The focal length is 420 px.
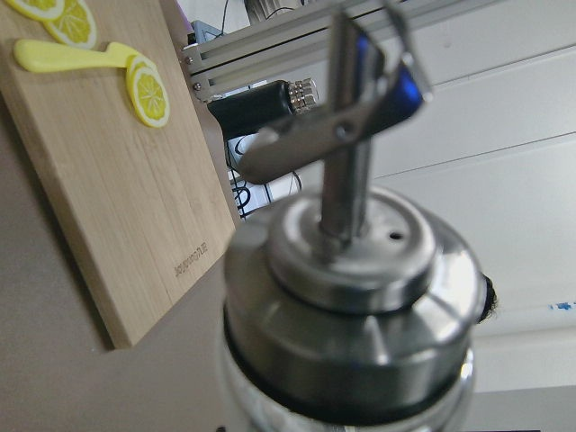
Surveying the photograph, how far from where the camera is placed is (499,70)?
2093mm

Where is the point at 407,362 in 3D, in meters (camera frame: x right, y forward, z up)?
(0.040, 0.140, -0.050)

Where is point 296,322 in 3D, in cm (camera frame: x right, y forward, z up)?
(0.3, 14.7, -3.8)

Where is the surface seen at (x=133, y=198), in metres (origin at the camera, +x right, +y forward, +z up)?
(-0.134, 0.359, 0.014)

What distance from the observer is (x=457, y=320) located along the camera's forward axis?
5.90 inches

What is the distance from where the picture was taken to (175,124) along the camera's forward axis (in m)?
0.45

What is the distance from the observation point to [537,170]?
2.18 meters

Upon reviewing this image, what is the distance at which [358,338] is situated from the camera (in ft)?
0.47

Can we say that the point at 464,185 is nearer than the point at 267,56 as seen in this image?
No

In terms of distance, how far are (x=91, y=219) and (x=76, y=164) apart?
0.137ft

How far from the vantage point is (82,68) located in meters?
0.33

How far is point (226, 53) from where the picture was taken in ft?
1.68

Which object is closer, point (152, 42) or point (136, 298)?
point (136, 298)

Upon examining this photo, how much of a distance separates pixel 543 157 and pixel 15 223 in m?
2.42

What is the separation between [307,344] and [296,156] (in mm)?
65

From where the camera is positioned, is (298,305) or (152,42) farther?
(152,42)

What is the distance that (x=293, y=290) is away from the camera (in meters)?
0.15

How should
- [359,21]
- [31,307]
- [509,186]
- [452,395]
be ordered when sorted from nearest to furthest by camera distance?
[452,395], [31,307], [359,21], [509,186]

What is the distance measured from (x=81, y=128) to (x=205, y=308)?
231mm

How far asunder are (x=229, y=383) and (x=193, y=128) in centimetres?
37.1

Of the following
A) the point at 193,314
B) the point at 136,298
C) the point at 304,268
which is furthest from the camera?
the point at 193,314

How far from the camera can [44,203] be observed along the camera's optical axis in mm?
292
